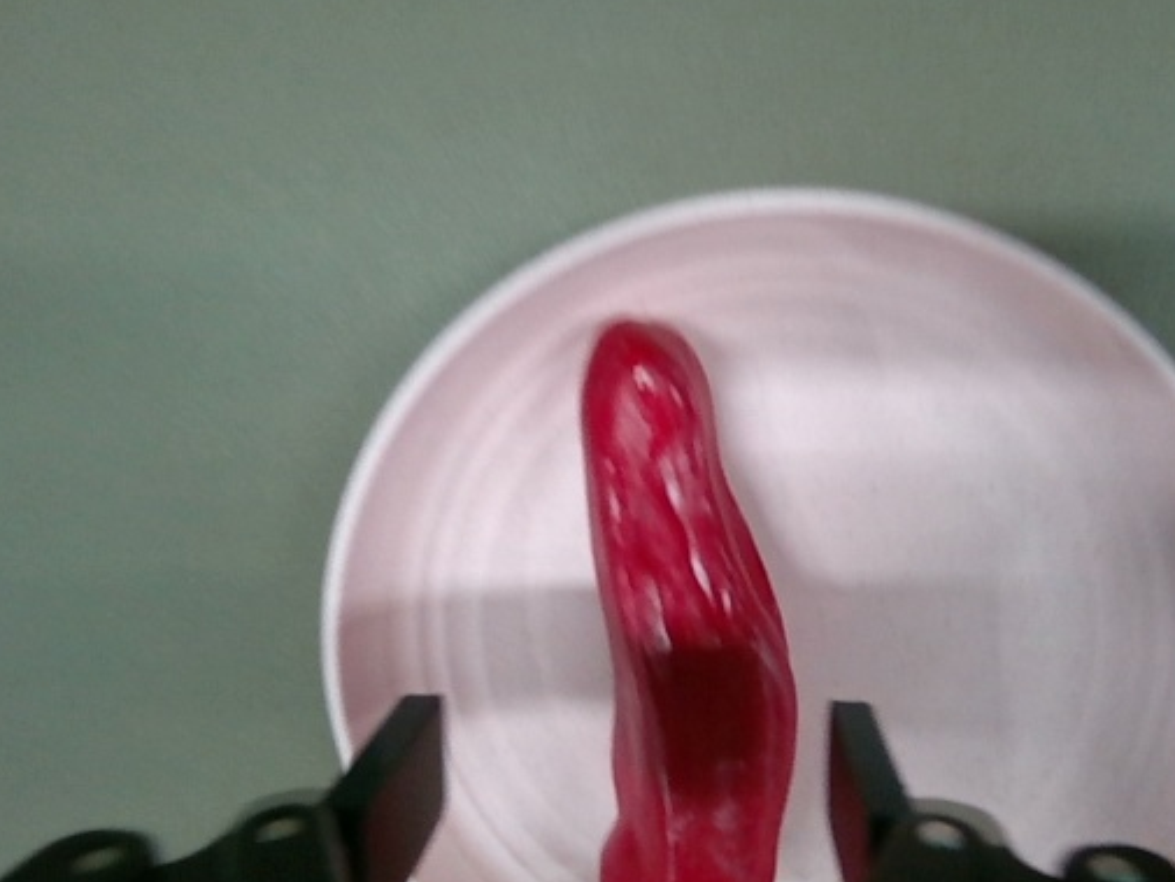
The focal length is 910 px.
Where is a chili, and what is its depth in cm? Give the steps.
Location: (685, 655)
Edges: (610, 648), (784, 641)
Span in pixels = √((784 − 610)² + (648 − 641)²) = 174 px
Real span ≈ 3.5 cm
Distance from the camera = focal length × real span / span in pixels = 910 × 3.5 / 174 = 18.3 cm
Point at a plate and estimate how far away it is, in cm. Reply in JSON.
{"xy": [987, 562], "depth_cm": 20.1}
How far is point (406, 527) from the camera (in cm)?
20.2
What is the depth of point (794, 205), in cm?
17.6
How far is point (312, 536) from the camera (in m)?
0.220
